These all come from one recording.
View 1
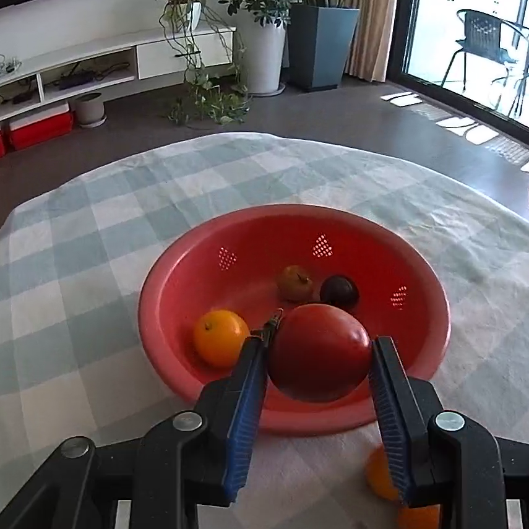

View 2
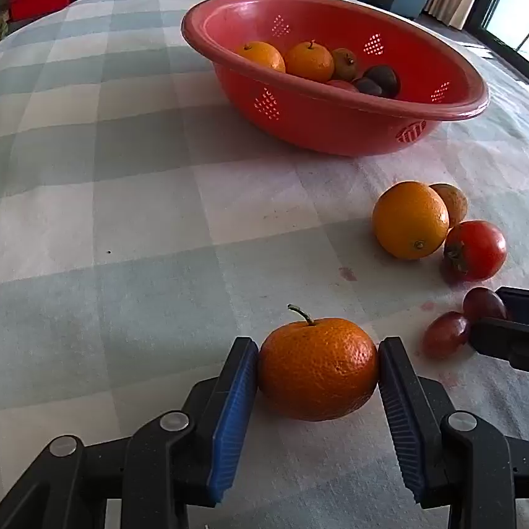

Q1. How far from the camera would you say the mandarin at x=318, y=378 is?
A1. Close to 10.4 centimeters.

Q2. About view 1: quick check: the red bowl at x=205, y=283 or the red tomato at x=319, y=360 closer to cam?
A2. The red tomato sits closer.

